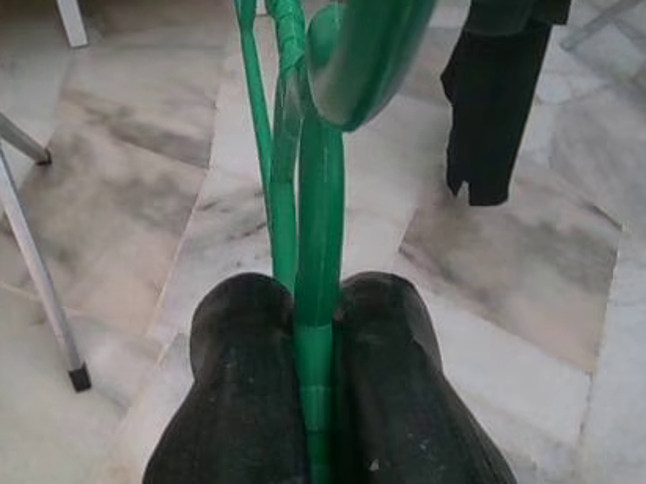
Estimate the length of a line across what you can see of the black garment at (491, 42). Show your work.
Actual span ≈ 9.6 cm
Opposite edges: (463, 34), (542, 58)
Span in pixels = √((542 - 463)² + (58 - 34)²) = 83 px
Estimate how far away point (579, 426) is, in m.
0.80
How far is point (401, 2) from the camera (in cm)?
6.4
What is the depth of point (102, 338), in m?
0.89
